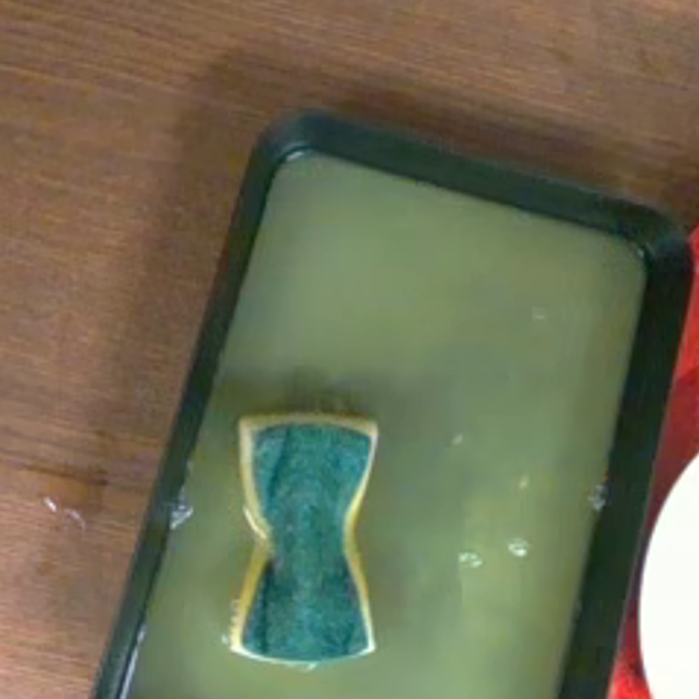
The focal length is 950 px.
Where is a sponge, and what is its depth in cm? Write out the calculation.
Position in the image: (308, 451)
Endpoints: (302, 662), (305, 414)
Apparent size = sqrt((305 - 302)^2 + (662 - 414)^2) = 248 px
Real size ≈ 9.3 cm
Depth = focal length * real size / apparent size = 950 * 9.3 / 248 = 35.6 cm
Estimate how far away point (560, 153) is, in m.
0.438
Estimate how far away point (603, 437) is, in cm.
41.4
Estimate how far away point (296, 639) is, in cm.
35.8
